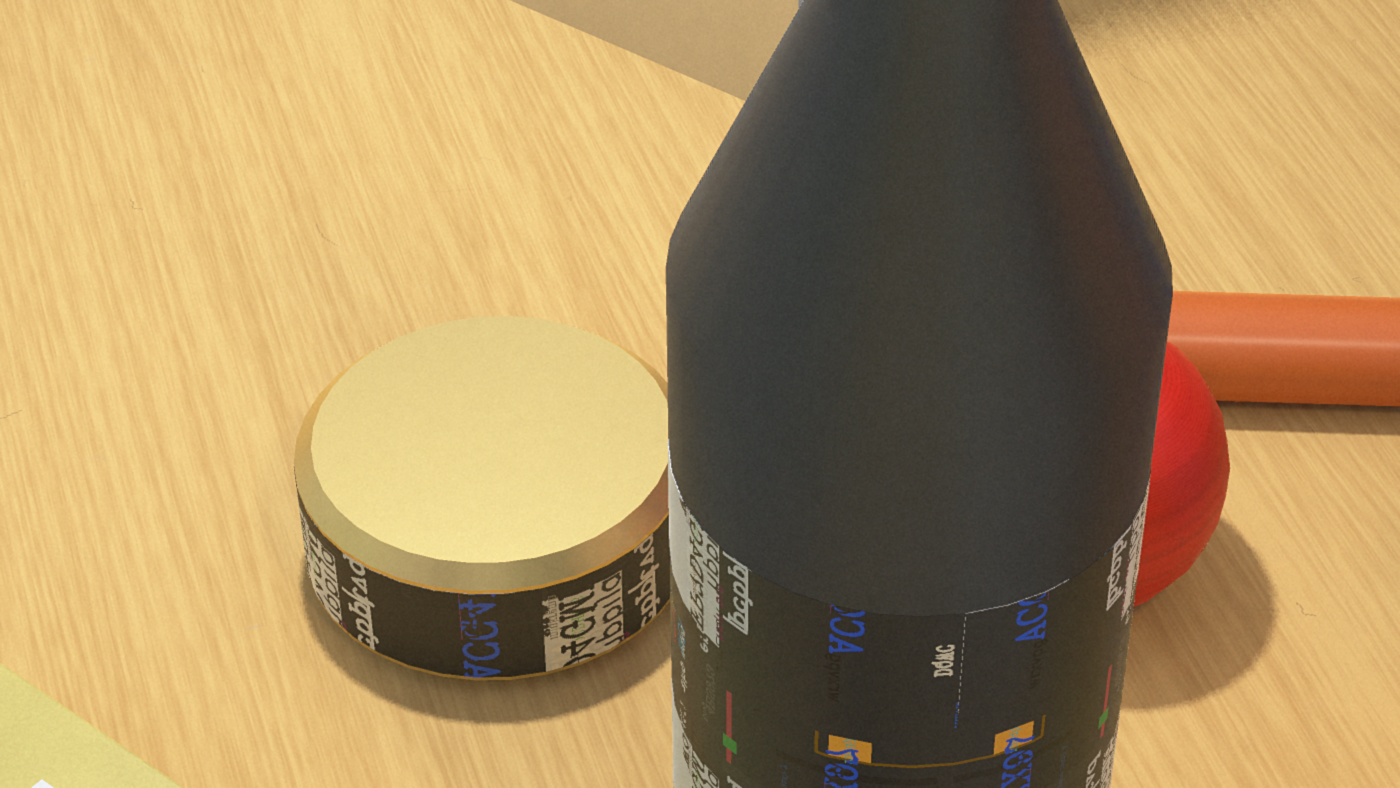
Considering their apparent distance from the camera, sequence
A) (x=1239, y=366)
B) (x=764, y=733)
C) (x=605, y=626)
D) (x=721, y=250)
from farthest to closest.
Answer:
(x=1239, y=366) > (x=605, y=626) > (x=764, y=733) > (x=721, y=250)

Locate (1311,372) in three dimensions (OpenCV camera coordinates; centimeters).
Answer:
(13.8, -0.5, 70.1)

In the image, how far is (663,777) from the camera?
24.99 inches

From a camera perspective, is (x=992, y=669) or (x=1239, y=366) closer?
(x=992, y=669)

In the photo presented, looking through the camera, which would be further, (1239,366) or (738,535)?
(1239,366)

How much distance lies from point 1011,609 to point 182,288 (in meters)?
0.34

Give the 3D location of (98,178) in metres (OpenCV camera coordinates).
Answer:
(-0.152, -0.054, 0.782)

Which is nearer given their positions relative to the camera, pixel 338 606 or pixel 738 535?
pixel 738 535

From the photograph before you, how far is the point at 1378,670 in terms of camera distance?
656mm

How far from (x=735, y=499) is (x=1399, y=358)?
0.927 ft

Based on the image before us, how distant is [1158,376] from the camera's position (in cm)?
46.2

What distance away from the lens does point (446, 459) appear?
0.65m

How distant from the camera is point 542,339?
0.68 meters

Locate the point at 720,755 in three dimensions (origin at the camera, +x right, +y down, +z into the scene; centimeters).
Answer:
(0.3, 5.9, 50.4)

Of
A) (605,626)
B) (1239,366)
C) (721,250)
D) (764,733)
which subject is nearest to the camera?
(721,250)

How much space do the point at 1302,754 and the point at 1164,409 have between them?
7.7cm

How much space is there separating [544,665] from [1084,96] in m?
0.25

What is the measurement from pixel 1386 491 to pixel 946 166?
0.30 m

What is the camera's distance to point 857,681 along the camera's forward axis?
473mm

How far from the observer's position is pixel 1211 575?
67.7 centimetres

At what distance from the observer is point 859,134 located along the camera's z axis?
0.42 m

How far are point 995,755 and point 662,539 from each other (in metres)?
0.17

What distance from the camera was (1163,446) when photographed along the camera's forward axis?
2.067 ft
